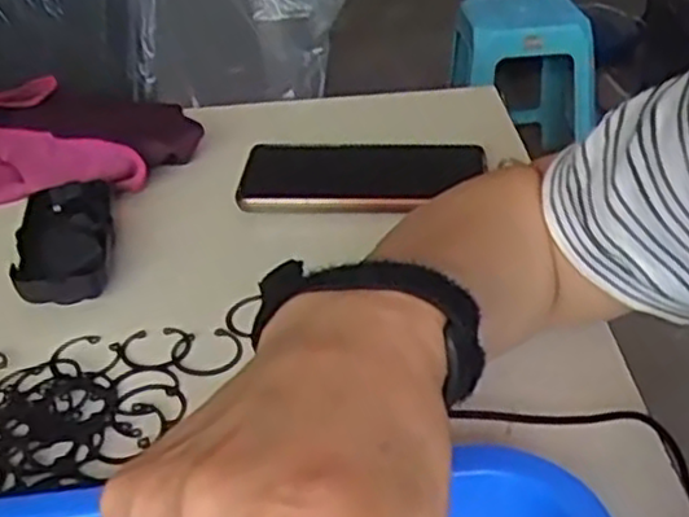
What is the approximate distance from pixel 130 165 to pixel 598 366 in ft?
1.10

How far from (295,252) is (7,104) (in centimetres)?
28.8

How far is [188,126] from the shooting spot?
63.3 centimetres

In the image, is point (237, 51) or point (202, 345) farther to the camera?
point (237, 51)

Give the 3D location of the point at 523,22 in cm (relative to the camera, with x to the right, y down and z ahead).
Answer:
(35.6, -46.7, 169.4)

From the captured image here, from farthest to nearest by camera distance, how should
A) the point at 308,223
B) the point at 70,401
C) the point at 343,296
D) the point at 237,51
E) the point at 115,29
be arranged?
the point at 237,51 > the point at 115,29 > the point at 308,223 > the point at 70,401 > the point at 343,296

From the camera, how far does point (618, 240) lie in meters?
0.33

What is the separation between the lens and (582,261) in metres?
0.36

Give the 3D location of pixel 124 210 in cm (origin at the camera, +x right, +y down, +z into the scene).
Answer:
(-14.4, -3.1, 56.4)

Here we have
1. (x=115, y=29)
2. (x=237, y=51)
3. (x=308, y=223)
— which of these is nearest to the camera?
(x=308, y=223)

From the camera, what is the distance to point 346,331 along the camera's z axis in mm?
233

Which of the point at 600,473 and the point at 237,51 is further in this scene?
the point at 237,51

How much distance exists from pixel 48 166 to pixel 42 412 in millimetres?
228

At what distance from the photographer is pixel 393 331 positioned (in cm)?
23.4

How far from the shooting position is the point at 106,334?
1.527 feet

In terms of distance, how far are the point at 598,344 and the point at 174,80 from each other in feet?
1.81

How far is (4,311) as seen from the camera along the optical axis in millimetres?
499

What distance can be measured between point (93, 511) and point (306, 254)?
268 mm

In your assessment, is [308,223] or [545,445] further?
[308,223]

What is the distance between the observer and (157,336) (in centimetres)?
46.2

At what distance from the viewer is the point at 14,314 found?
0.50m

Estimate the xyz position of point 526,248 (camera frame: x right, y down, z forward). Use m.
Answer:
(0.077, -0.004, 0.360)

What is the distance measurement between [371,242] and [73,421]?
8.96 inches
